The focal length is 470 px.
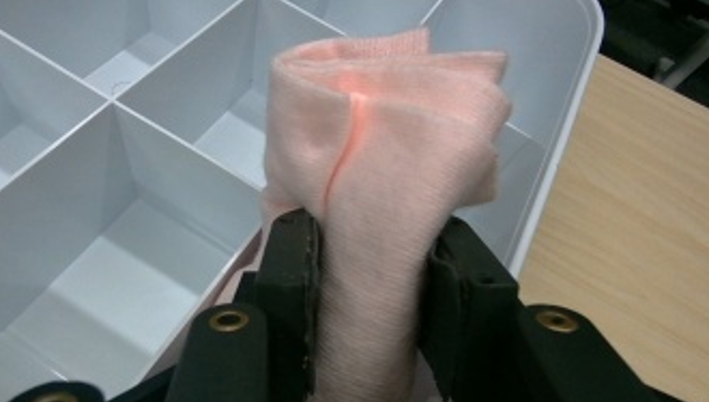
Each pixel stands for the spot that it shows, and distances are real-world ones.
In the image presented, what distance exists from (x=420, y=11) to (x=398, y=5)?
0.040 feet

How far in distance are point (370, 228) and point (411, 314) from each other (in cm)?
1.7

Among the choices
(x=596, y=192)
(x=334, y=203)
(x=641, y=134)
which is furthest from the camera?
(x=641, y=134)

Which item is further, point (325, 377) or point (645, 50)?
point (645, 50)

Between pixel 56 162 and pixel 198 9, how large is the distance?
0.112m

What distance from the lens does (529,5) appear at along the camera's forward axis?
21.8cm

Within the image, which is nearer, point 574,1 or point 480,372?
point 480,372

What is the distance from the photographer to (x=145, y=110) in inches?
6.28

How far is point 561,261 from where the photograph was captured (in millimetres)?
223

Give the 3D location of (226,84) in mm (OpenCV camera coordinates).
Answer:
(-57, -51, 206)

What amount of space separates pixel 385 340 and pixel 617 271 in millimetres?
189

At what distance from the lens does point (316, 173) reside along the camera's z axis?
0.306 feet

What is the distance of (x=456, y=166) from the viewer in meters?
0.085

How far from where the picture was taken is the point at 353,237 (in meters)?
0.087

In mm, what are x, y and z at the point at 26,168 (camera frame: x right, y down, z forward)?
(-90, -9, 122)

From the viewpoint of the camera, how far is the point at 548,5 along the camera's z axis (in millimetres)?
212

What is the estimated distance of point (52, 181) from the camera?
0.134 m
